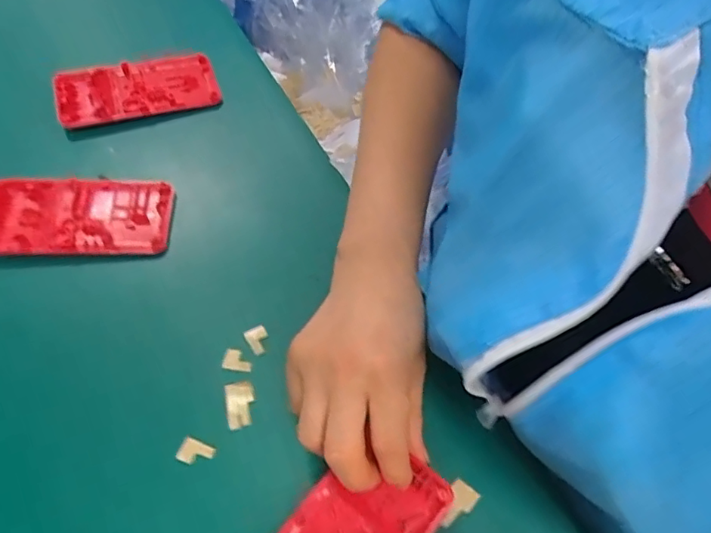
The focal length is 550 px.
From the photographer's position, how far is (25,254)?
15.25 inches

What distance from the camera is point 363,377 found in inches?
10.78

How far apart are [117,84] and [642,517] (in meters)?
0.474

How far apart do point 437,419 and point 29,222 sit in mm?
310

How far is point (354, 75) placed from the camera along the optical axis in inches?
29.96

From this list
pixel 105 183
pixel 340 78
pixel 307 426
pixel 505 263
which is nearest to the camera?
pixel 505 263

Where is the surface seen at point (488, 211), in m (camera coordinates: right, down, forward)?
(0.067, -0.028, 0.272)

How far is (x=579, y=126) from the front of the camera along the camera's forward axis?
221 millimetres

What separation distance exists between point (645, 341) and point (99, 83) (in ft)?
1.501

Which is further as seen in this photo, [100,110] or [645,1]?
[100,110]

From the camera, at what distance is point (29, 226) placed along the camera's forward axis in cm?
39.9

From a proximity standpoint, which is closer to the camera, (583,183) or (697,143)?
(697,143)

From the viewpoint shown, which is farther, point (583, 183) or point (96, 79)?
point (96, 79)

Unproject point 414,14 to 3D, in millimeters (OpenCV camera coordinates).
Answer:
(39, -163, 356)

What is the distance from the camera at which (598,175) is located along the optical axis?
8.40 inches

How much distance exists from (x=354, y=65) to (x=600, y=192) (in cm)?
60.9

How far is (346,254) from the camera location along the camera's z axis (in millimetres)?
329

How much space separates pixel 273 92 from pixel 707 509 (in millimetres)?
538

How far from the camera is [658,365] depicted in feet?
0.624

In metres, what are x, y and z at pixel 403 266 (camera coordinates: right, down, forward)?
(0.028, 0.000, 0.314)

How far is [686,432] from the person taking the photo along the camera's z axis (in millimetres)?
193

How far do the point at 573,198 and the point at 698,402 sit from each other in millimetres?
89

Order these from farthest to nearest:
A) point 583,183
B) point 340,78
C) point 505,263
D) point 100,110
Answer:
point 340,78 → point 100,110 → point 505,263 → point 583,183
